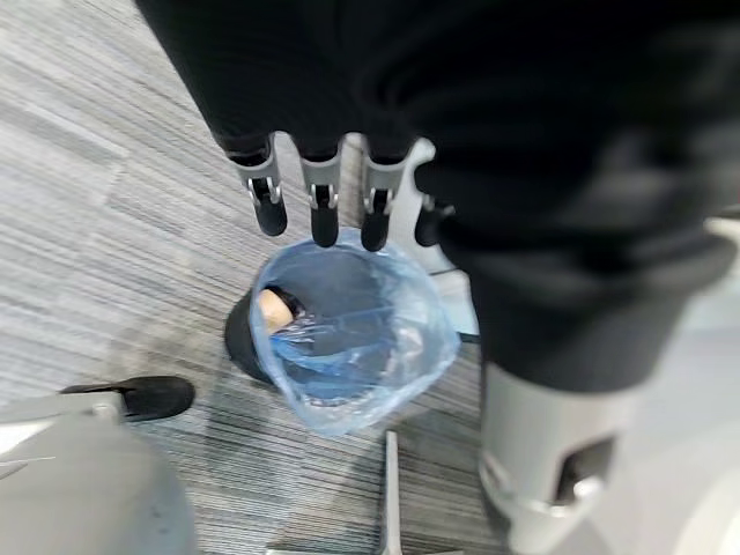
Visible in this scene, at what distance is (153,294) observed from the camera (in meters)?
0.54

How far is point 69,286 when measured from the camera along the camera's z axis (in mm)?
494

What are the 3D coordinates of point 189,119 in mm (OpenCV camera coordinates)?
(-304, -289, 586)

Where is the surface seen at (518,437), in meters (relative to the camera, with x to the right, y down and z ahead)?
(0.026, 0.026, 0.068)

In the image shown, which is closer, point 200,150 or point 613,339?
point 613,339

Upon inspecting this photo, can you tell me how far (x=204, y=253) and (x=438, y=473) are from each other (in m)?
0.62

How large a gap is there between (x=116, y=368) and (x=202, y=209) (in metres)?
0.27

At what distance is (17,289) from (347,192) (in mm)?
521

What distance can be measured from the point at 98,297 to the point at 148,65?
37.2cm

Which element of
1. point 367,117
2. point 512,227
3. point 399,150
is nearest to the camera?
point 512,227

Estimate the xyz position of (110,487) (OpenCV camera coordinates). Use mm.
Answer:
(-145, 103, 196)

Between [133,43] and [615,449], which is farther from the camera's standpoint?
[133,43]

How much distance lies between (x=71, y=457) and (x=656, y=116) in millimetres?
291

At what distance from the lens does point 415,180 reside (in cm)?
6.9

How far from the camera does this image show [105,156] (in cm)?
52.9

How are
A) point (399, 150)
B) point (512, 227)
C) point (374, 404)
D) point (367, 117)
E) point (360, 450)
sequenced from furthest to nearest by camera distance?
point (360, 450) > point (374, 404) > point (399, 150) > point (367, 117) > point (512, 227)

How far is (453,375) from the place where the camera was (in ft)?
2.63

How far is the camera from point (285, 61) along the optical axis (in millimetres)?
67

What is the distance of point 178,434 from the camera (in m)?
0.54

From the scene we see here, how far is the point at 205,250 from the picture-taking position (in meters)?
0.58

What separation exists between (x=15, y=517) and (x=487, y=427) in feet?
0.69

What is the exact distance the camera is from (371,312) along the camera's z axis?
567 millimetres

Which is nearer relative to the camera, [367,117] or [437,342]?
[367,117]
